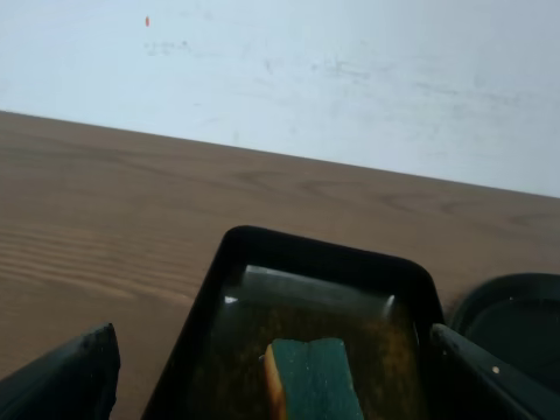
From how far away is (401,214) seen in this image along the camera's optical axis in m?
0.512

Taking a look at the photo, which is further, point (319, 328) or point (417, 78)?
point (417, 78)

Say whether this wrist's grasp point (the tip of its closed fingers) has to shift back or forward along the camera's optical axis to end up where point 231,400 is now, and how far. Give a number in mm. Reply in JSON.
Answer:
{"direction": "forward", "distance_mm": 154}

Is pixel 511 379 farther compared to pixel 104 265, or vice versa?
pixel 104 265

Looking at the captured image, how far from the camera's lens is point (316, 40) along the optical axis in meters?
0.512

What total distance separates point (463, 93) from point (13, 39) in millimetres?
647

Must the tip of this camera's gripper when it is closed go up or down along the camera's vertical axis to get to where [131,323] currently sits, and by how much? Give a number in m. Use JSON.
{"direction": "down", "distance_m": 0.054}

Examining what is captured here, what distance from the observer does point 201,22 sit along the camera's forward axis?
50.4cm

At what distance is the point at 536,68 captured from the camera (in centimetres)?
52.5

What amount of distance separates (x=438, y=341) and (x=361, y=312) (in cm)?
26.1

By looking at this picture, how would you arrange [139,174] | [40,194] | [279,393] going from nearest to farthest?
[279,393], [40,194], [139,174]

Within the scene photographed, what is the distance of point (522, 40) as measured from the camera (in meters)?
0.506

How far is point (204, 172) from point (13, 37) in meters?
0.334

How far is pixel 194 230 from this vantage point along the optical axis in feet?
1.328

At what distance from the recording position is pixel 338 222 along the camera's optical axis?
0.467m

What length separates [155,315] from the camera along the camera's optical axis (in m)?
0.300

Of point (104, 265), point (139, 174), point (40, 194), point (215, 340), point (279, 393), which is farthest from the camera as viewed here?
point (139, 174)

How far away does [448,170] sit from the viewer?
0.614 metres

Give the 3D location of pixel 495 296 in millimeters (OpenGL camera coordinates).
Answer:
(208, -84, -369)

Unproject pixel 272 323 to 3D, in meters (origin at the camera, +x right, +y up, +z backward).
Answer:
(-0.006, -0.093, -0.311)

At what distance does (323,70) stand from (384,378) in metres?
0.408

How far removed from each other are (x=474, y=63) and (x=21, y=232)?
586 mm

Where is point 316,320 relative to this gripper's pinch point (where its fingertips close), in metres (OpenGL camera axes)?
(0.034, -0.060, -0.227)

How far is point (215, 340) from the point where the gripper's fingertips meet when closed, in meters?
0.209

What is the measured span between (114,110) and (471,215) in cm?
55.2

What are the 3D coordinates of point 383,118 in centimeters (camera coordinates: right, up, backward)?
(15.4, 13.7, -56.9)

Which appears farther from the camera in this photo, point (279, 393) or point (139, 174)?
point (139, 174)
